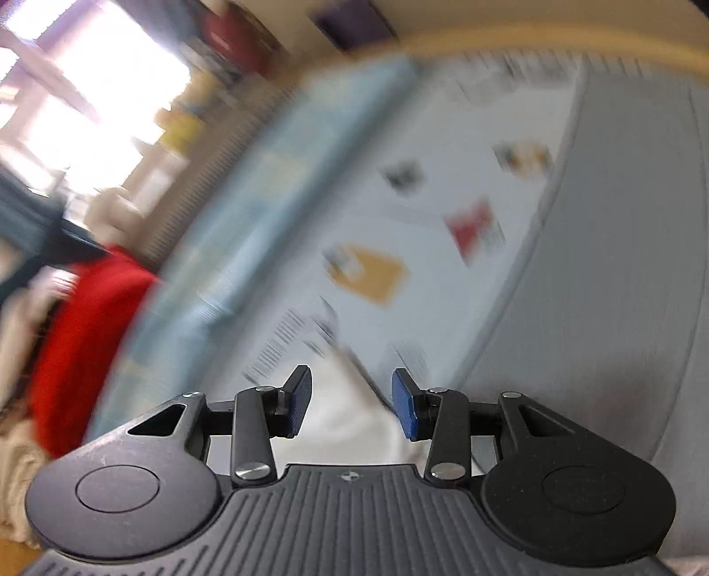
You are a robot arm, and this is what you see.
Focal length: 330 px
How much is the distance from point (208, 57) to point (85, 374)?
[1] 5506 mm
[2] 2837 mm
[3] 10687 mm
[4] 1462 mm
[4] 1462 mm
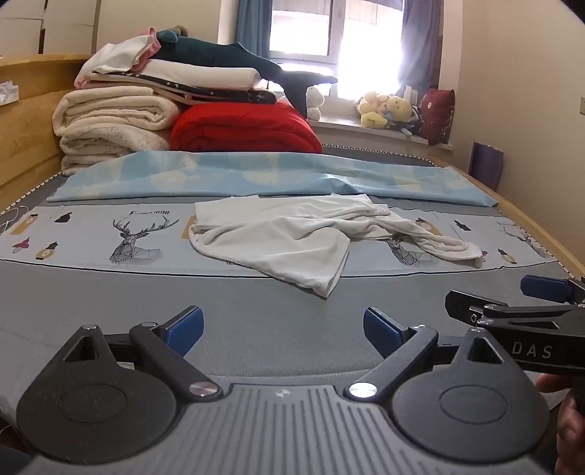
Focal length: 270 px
How much is the distance from point (374, 250) to point (306, 183)?
[1] 362 mm
[2] 153 mm
[3] 236 mm
[1] 362 mm
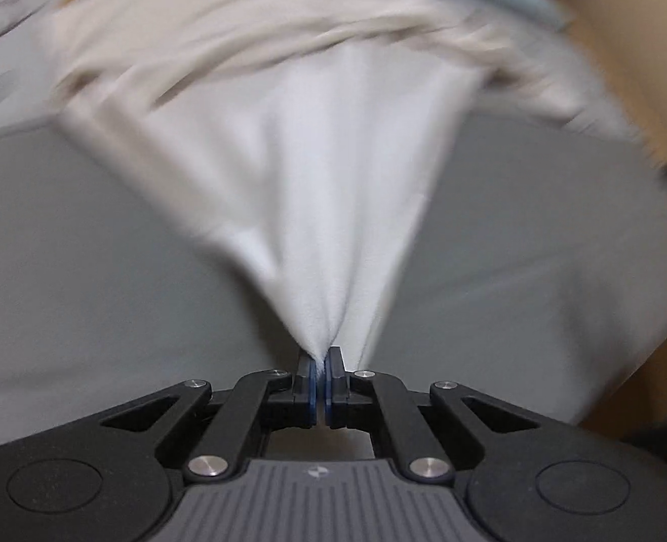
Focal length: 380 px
How much is the distance from point (231, 486) to point (47, 258)?
[1] 219 mm
[2] 396 mm
[1] 219 mm
